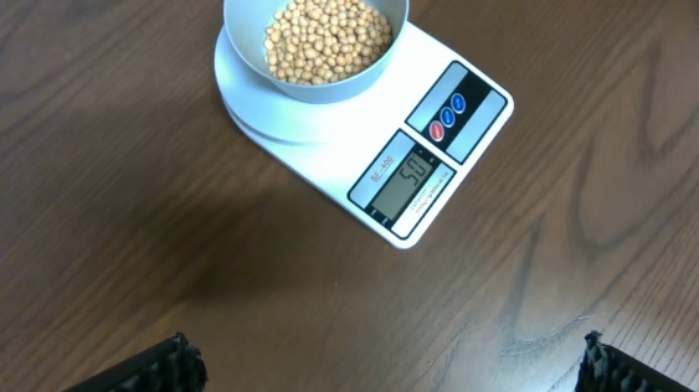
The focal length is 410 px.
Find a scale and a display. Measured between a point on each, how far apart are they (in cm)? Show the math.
Scale: at (385, 148), depth ≈ 30.4 cm
Display: at (407, 180), depth ≈ 30.3 cm
Difference across the image ≈ 3.0 cm
Depth difference = 30.4 − 30.3 = 0.1 cm
Straight-line distance = √(difference across the image² + depth difference²) = √(3.0² + 0.1²) = 3.0 cm
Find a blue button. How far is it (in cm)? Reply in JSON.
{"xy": [446, 115], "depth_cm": 31.2}
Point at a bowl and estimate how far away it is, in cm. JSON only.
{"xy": [247, 45], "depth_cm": 26.8}
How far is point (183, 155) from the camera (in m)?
0.326
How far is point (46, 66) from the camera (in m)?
0.342
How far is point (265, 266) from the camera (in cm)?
30.8
